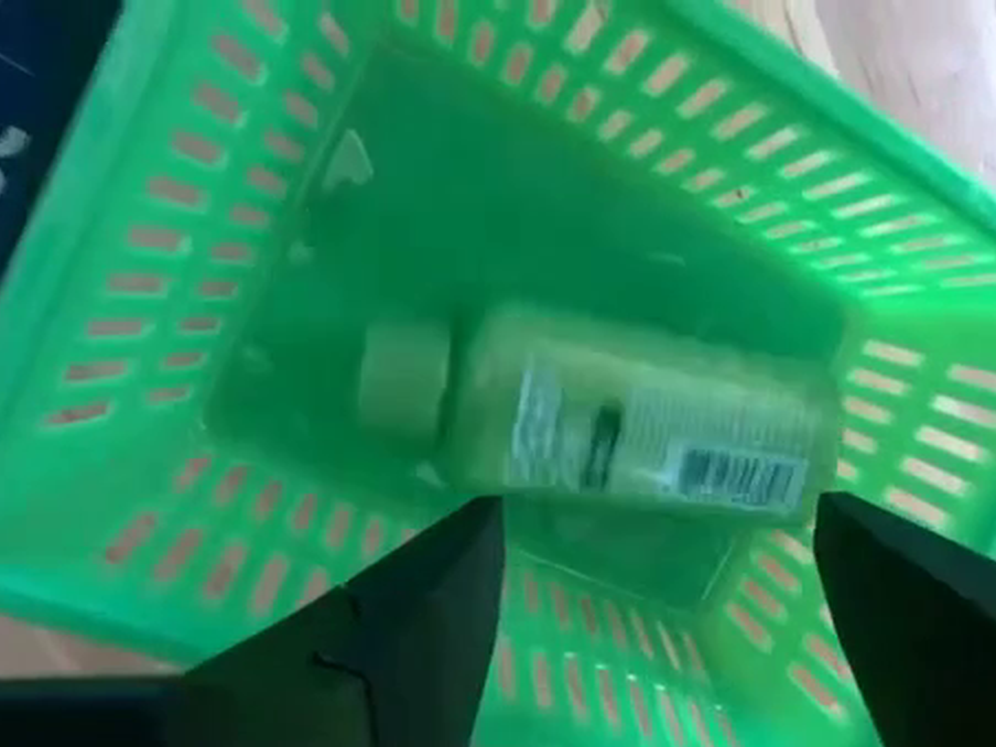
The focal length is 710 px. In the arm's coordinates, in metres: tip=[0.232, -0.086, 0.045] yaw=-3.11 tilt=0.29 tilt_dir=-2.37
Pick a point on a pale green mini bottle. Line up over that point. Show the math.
Pale green mini bottle: pixel (613, 419)
Where the gripper would land: (632, 475)
Offset right in the image: about -0.004 m
Offset up in the image: about 0.011 m
Image right, in the arm's axes = (cos(yaw), sin(yaw)) = (cos(-3.11), sin(-3.11)) = (-1.000, -0.032)
Image up, in the arm's axes = (-sin(yaw), cos(yaw)) = (0.032, -1.000)
Move = offset right * image right + offset up * image up = -0.004 * (-1.000, -0.032) + 0.011 * (0.032, -1.000) = (0.004, -0.011) m
Target = tip + move = (0.232, -0.086) + (0.004, -0.011) = (0.236, -0.097) m
Distance to move = sqrt(0.004^2 + (-0.011)^2) = 0.012 m
Already lined up (within 0.02 m)? 0.012 < 0.02, so yes
